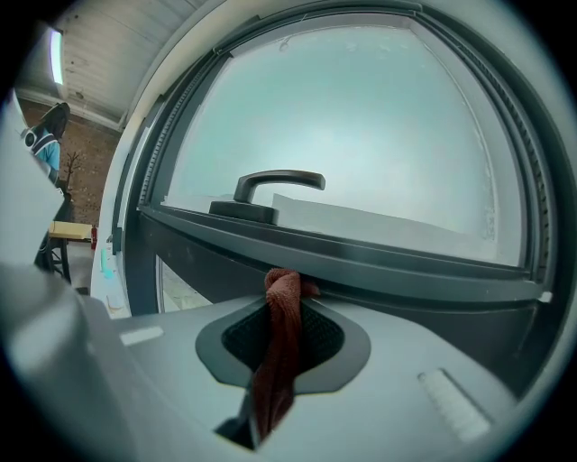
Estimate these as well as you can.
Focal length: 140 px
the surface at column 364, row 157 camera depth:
6 in.
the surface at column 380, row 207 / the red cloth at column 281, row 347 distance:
7 in.
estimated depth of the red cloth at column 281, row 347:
3 in.
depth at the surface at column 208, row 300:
6 in.
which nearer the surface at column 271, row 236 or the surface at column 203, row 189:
The surface at column 271, row 236.
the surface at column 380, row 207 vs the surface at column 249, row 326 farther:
The surface at column 380, row 207.
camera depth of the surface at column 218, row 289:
5 in.
